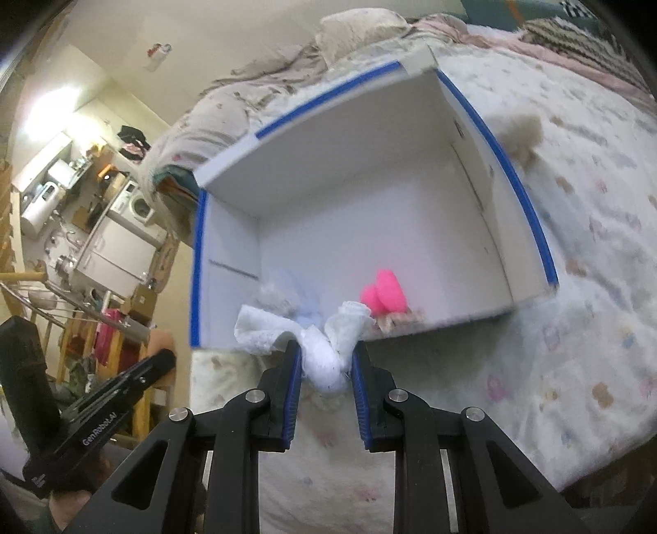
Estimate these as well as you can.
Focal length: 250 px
Distance of the white cloth near (x=320, y=349) from the lens? A rough figure will do. Spell it out. twelve centimetres
Distance of the spot at pixel (x=266, y=397) from the lens? A rough figure will do. Spell it out. eight centimetres
Distance of the spot at pixel (x=272, y=140) from the lens? A rough figure will do. Spell it out. twenty-five centimetres
Distance of the spot at pixel (x=507, y=352) from the lens? A rough figure will do. Spell it out. eighteen centimetres
Distance of the spot at pixel (x=474, y=189) from the lens? A rough figure will do. Spell it out. twenty-four centimetres
Distance of the spot at pixel (x=492, y=371) from the lens? A rough figure will do. Spell it out. nineteen centimetres
From where this photo was taken, how far away is the spot at pixel (x=486, y=220)? A rough figure will do. Spell it out. twenty-three centimetres
